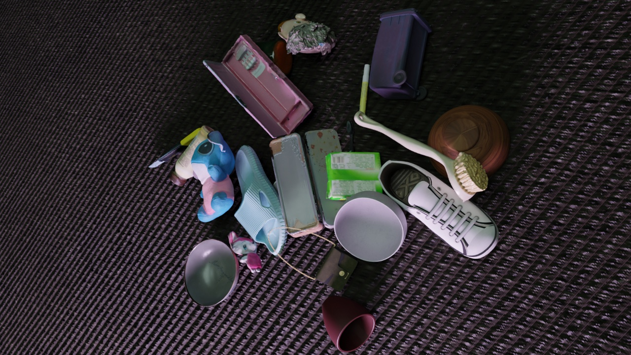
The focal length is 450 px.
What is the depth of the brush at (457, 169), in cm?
80.3
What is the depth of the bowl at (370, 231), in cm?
85.4
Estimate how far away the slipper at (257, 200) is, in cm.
99.4
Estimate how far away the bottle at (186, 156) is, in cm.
113.3
